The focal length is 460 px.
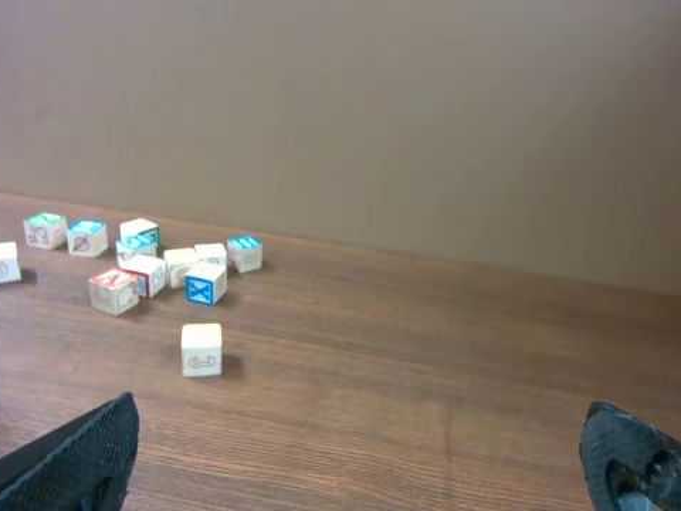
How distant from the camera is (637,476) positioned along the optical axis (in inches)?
2.92

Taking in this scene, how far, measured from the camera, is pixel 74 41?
0.57 m

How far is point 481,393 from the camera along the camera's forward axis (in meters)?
0.39

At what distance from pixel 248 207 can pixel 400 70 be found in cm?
26.8

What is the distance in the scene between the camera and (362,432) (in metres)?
0.34

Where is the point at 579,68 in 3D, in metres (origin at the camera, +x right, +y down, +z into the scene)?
(0.279, -0.218, 0.521)

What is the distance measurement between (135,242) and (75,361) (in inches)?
6.66

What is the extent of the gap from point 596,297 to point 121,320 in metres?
0.56

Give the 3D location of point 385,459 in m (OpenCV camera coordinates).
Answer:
(0.032, 0.142, 0.320)

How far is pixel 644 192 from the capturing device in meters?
0.57

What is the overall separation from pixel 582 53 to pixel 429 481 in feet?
1.60

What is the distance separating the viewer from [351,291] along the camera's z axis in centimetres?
52.7

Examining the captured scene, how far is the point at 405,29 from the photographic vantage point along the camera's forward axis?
52.4cm

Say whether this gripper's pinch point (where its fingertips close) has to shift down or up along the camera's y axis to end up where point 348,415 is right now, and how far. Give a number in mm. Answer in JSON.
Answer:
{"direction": "down", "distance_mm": 88}

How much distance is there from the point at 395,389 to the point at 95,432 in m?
0.33

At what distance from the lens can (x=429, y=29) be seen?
522mm

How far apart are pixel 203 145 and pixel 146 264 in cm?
21.0

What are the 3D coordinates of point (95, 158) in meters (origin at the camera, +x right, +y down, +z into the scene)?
(-0.329, -0.131, 0.632)

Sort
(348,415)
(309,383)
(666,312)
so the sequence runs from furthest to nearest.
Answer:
(666,312), (309,383), (348,415)

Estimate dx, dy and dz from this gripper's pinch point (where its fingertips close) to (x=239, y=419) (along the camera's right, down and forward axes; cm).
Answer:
(-7.7, 8.5, 24.3)

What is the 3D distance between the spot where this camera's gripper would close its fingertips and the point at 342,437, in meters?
0.26

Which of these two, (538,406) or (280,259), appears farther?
(280,259)

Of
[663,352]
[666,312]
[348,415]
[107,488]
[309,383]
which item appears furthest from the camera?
[666,312]

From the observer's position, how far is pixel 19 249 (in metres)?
0.52

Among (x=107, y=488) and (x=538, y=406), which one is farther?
(x=538, y=406)

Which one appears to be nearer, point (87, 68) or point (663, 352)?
point (663, 352)

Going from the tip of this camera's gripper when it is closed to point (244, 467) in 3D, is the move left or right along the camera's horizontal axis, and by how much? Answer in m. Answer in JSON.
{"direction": "left", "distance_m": 0.066}
